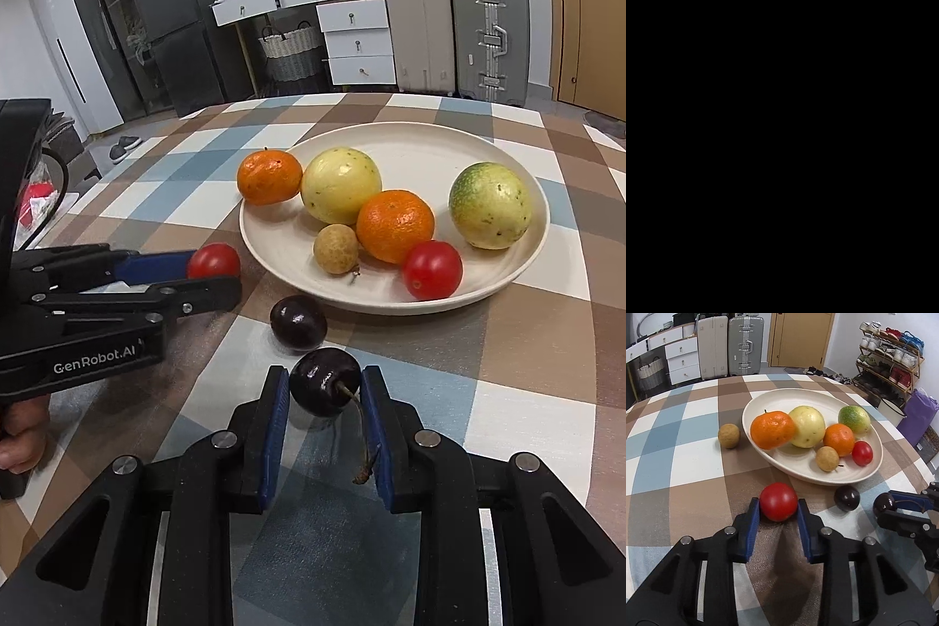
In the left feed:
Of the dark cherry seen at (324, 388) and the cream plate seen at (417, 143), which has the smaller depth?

The dark cherry.

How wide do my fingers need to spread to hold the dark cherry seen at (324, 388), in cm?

2.4 cm.

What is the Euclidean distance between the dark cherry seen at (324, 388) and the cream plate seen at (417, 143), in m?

0.224 m.

